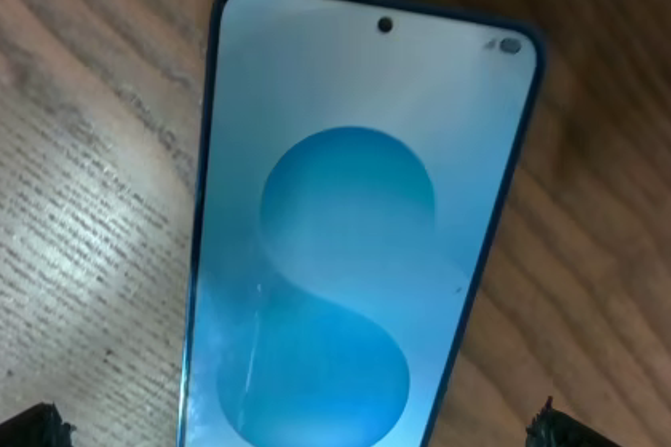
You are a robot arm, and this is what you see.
camera-to-phone at column 369, row 91 distance:
5 inches
TCP correction for the phone at column 369, row 91:
right: 1 inch and up: 2 inches
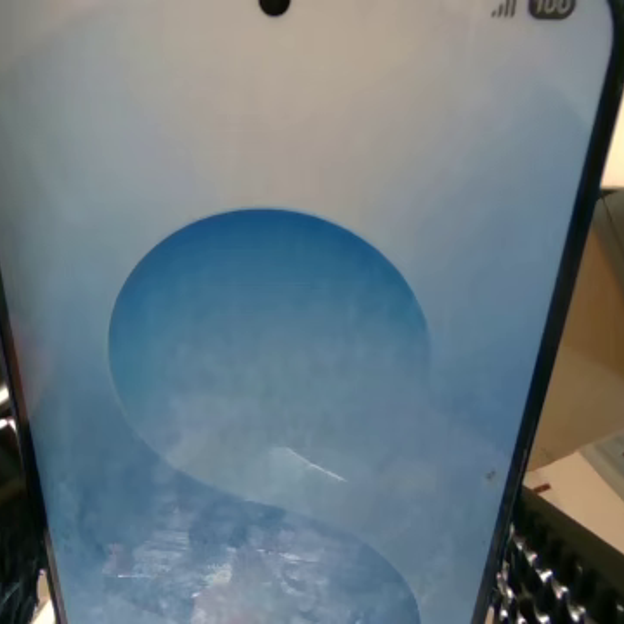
camera-to-phone at column 286, row 179 distance:
3 inches
TCP correction for the phone at column 286, row 179:
right: 0 inches and up: 2 inches
